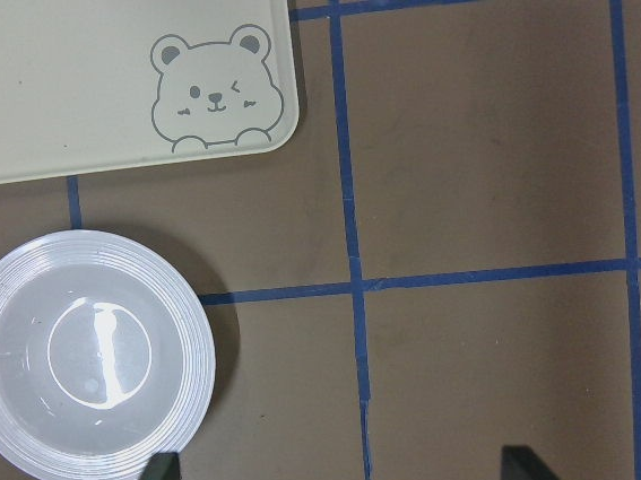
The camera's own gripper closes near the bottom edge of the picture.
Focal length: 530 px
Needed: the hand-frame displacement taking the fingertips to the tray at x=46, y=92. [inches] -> 9.3 inches to the left, 7.2 inches up, 12.8 inches forward.
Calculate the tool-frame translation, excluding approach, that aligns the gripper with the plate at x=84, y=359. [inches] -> 8.2 inches to the left, 2.3 inches down.
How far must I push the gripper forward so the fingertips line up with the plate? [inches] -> 12.3 inches.
